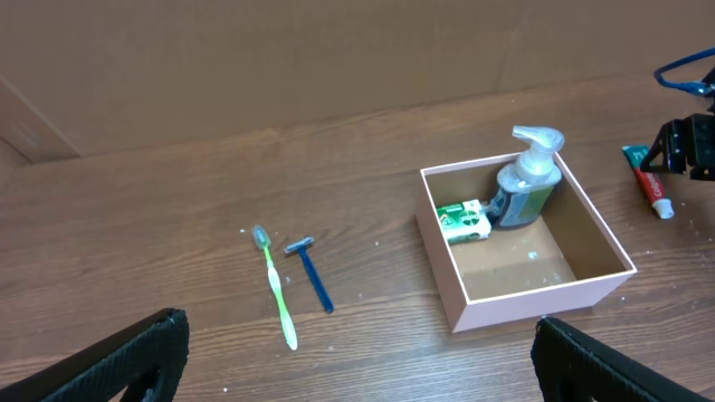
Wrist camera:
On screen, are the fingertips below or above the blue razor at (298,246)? In the picture, the fingertips are below the blue razor at (298,246).
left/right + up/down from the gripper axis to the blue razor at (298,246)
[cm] Aligning the claw with the blue razor at (298,246) in gripper coordinates takes 8.6 centimetres to the left and 21.4 centimetres down.
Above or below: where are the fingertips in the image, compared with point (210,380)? In the image, the fingertips are above point (210,380).
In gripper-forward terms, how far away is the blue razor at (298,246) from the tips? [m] 0.370 metres or so.
